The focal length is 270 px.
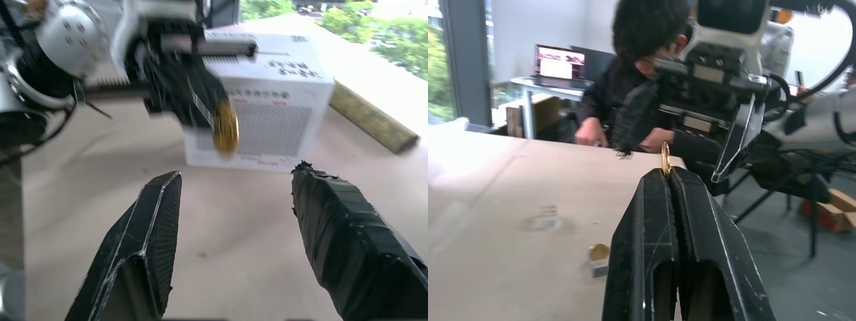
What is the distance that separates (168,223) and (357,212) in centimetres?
5.2

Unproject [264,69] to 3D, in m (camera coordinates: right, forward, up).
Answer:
(0.071, 0.340, 0.113)

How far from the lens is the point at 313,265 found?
0.270 feet

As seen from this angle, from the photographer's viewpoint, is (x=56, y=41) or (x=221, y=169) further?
(x=221, y=169)

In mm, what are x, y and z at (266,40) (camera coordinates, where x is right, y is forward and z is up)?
(83, 385, 172)

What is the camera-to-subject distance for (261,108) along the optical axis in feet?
1.17

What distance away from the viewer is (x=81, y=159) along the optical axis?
15.79 inches

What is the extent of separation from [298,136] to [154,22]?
26.0cm

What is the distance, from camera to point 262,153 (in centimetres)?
40.0

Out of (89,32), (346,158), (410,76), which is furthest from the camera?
(410,76)

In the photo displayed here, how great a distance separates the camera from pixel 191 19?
19.9 cm

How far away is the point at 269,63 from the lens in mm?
348

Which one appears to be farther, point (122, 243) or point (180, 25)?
point (180, 25)

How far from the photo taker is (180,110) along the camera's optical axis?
0.16 meters

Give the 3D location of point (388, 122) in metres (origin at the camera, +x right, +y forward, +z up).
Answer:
(0.303, 0.437, 0.058)

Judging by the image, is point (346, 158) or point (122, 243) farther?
point (346, 158)

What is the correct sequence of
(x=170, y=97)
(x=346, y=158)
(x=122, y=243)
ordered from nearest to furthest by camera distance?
1. (x=122, y=243)
2. (x=170, y=97)
3. (x=346, y=158)

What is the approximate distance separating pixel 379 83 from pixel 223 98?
541 millimetres

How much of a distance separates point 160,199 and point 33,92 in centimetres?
26.3

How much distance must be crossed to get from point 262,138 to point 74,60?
10.08 inches

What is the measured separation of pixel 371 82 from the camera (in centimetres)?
56.0

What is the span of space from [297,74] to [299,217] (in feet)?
0.92

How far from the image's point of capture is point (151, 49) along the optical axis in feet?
0.60
